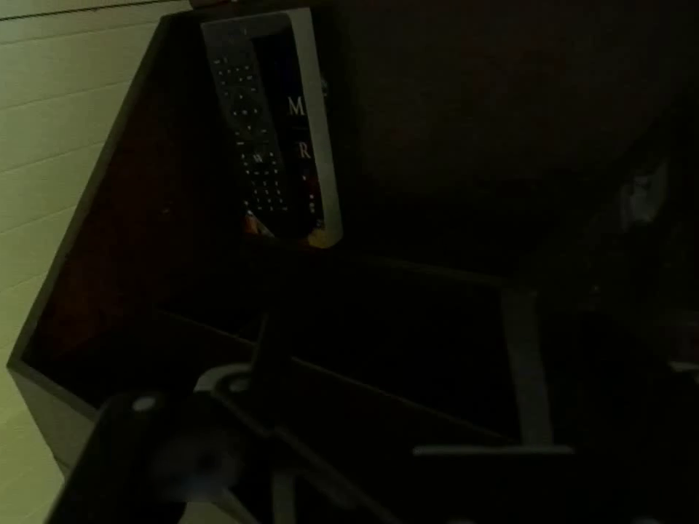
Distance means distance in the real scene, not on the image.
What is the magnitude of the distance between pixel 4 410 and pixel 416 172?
31.25 inches

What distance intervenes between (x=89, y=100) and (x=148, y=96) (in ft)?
1.661

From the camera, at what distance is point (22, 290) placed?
0.849 m

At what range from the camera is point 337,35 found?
0.409 m

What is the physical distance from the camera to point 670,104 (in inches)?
11.79

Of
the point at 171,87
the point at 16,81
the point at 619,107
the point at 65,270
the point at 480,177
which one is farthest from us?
the point at 16,81

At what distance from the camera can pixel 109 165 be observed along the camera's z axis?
452 millimetres

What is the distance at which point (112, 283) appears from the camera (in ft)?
1.538

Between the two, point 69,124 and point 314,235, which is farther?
point 69,124

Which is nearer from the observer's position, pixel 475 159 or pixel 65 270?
pixel 475 159

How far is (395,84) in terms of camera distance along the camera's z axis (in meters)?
0.398

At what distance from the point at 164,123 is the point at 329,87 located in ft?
0.539

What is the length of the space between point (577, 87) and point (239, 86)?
9.59 inches

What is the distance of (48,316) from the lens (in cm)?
42.3

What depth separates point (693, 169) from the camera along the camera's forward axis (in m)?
0.307

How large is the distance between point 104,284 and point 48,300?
0.164ft

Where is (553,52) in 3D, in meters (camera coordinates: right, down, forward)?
(0.122, -0.125, 0.324)

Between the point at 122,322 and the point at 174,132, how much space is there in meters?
0.183

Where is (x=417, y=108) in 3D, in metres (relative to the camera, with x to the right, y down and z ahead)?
(0.050, -0.113, 0.396)

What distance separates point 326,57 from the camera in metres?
0.423

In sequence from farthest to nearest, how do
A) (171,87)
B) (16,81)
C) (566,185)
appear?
(16,81) → (171,87) → (566,185)

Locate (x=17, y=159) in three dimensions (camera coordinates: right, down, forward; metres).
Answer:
(-0.516, -0.159, 0.818)

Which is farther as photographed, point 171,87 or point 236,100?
point 171,87
